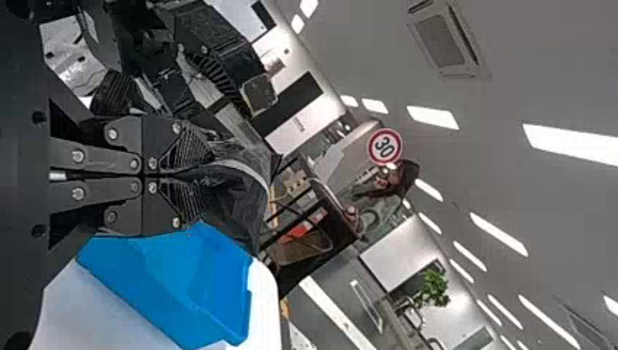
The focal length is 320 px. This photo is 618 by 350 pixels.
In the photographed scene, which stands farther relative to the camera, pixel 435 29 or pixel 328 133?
pixel 328 133

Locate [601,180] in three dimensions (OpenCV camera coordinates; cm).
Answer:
(230.8, 5.1, 251.7)

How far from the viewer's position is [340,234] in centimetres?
190.2

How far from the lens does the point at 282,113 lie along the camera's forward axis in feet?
22.357

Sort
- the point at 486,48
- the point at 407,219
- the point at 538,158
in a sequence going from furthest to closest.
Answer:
1. the point at 407,219
2. the point at 538,158
3. the point at 486,48

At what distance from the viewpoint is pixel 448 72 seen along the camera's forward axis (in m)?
3.253

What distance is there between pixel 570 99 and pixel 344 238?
195.5cm

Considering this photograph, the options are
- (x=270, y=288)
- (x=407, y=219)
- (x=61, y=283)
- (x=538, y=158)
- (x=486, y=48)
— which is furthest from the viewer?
(x=407, y=219)

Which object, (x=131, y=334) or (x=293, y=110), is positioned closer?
(x=131, y=334)

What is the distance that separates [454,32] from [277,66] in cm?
426.2

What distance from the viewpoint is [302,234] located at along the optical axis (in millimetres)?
2188

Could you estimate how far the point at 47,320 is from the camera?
0.925 ft

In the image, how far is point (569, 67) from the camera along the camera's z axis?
6.991 feet

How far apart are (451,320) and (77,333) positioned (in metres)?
7.386

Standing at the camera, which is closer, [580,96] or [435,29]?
[580,96]

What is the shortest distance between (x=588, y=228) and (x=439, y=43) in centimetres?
227.5

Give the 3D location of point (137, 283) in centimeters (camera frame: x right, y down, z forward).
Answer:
(-19.6, 12.3, 35.0)

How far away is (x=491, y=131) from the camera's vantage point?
3292 mm

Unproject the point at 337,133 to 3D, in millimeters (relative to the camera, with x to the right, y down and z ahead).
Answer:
(524, -881, 6923)

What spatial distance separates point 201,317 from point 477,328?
7.586 meters

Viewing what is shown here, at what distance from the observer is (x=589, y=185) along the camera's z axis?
8.688 feet

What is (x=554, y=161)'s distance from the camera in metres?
2.810

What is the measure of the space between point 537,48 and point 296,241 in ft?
7.176
